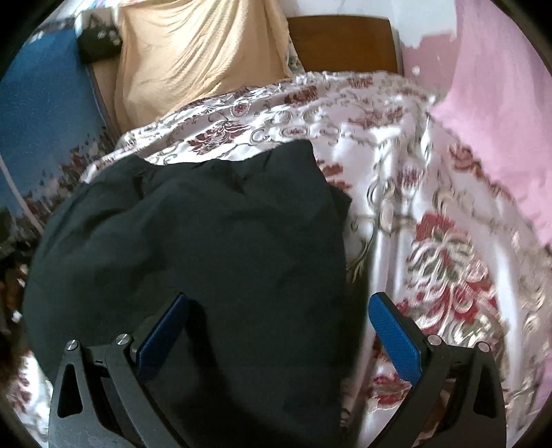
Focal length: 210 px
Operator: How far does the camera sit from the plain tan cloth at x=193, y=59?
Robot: From the lens, the plain tan cloth at x=193, y=59 is about 0.782 m away.
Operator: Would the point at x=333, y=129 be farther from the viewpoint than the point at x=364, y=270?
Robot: Yes
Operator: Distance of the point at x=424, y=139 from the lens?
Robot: Relative to the camera, the point at x=424, y=139 sits at a depth of 0.229 m.
